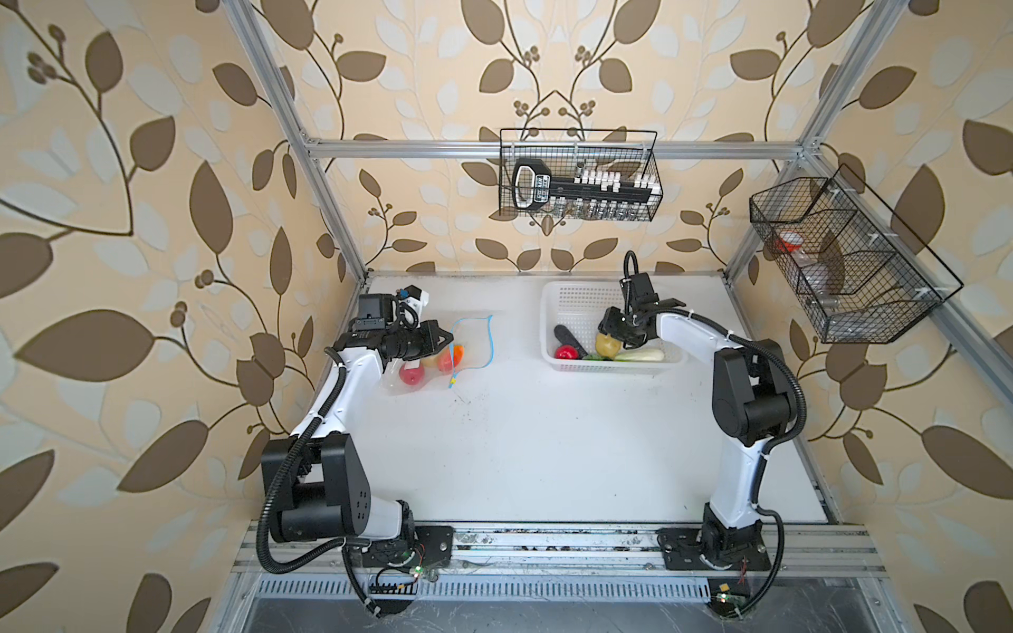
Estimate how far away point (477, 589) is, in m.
0.715
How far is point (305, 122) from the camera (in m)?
0.907
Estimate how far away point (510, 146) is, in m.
0.907
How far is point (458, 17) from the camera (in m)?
0.751
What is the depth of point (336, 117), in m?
0.896
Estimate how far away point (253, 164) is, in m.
0.790
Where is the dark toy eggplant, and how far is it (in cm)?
(565, 337), 102.6 cm
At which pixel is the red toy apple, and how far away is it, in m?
(412, 376), 0.949 m
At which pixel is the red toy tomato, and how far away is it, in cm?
(566, 352), 97.0 cm
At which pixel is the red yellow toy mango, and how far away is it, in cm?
(451, 355), 84.7 cm
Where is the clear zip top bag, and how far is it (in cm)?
(471, 347), 107.0 cm
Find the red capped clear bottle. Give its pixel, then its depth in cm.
(790, 241), 82.1 cm
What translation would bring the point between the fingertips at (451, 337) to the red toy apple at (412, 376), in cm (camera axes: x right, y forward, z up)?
-11.2, 9.3, -10.1
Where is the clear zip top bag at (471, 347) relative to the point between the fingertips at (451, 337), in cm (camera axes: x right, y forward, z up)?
1.7, 21.4, -4.1
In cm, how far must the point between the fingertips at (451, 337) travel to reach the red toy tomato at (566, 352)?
29.4
